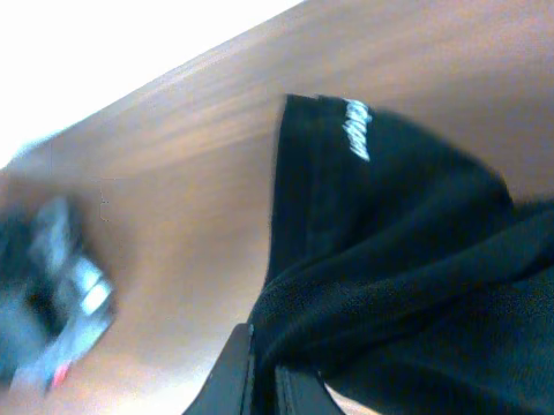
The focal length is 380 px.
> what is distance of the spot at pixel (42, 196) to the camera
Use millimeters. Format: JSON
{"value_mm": 805}
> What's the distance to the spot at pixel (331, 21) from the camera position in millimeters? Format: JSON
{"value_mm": 393}
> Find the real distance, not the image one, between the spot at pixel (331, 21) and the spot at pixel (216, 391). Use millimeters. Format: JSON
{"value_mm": 408}
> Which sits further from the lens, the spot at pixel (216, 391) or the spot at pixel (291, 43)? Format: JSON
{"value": "spot at pixel (291, 43)"}
